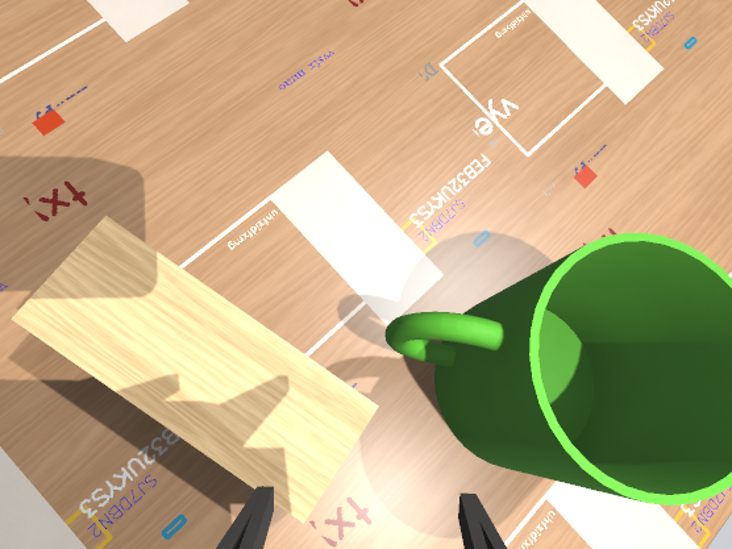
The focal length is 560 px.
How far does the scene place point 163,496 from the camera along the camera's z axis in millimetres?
246

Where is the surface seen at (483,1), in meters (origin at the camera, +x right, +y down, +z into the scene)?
(0.072, -0.166, 0.337)

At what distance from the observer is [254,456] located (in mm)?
213

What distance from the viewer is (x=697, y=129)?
0.34 m

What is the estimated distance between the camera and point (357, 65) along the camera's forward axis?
0.31 m

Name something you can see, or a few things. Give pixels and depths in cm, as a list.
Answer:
- mug (611,371): 26.9 cm
- block (199,366): 21.8 cm

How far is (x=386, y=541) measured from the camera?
10.05 inches

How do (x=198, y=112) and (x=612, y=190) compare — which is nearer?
(x=198, y=112)

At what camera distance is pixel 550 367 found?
11.14 inches

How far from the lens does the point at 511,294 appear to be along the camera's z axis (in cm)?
21.2

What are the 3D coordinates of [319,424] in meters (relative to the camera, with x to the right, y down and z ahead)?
(-0.018, 0.059, 0.219)

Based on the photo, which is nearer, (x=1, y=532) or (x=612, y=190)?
(x=1, y=532)

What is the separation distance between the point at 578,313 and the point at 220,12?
0.25 m

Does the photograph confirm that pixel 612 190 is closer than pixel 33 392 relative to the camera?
No

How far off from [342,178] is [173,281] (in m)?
0.11

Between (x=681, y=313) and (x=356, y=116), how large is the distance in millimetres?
187

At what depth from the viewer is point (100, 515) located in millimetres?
241

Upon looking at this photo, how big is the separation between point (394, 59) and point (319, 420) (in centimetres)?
20.8
